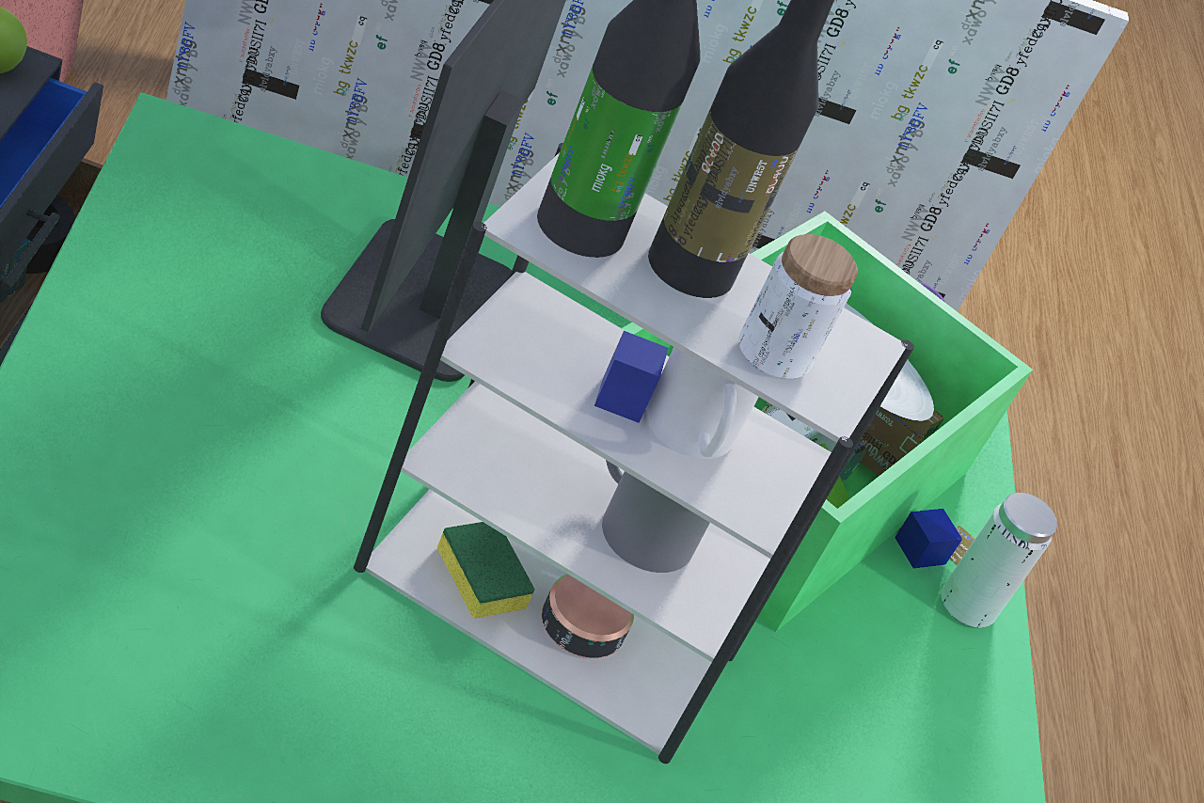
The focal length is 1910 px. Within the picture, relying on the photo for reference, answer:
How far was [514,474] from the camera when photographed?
5.781 ft

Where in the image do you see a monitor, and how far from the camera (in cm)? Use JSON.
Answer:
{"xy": [443, 184], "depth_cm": 187.4}

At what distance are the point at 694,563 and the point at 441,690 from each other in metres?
0.259

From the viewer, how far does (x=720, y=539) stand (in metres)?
1.787

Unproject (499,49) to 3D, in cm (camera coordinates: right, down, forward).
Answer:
(-9.9, -33.8, 183.0)

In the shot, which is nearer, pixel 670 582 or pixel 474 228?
pixel 474 228

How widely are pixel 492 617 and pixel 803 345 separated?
491 millimetres

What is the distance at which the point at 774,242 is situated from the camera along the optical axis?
2.117 m

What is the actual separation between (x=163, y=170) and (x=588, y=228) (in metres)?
0.786

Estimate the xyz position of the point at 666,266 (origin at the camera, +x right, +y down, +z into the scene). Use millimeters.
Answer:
(53, -110, 1555)

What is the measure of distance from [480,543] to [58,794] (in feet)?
1.551

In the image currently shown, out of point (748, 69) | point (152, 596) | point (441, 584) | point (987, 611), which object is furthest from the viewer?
point (987, 611)

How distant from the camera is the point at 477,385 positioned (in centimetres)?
183.1

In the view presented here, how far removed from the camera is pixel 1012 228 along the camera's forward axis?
149.61 inches

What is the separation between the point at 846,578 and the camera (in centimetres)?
202.1

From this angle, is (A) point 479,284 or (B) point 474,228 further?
(A) point 479,284

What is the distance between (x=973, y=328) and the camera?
211.8 centimetres

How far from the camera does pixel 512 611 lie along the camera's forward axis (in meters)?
1.834

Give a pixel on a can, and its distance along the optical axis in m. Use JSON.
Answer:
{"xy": [584, 620], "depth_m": 1.808}
